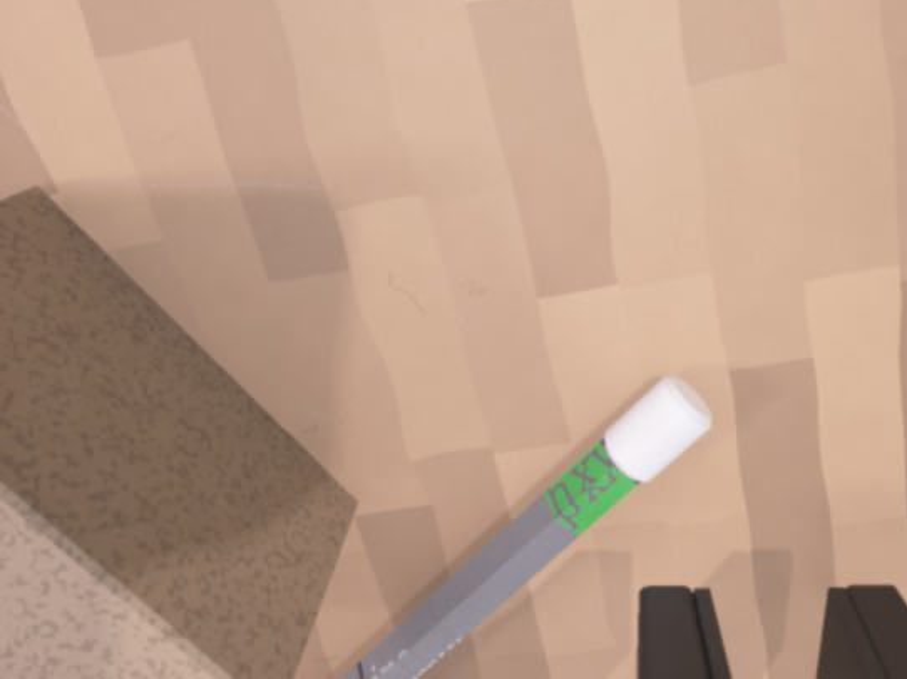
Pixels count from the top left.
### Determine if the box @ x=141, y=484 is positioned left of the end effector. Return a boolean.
True

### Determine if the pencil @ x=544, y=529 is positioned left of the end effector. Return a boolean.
True

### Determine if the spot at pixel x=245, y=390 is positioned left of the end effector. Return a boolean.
True

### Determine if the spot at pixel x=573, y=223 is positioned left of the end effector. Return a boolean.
True

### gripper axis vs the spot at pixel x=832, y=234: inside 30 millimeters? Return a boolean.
False

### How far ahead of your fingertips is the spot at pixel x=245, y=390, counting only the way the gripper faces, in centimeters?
2.0 centimeters.

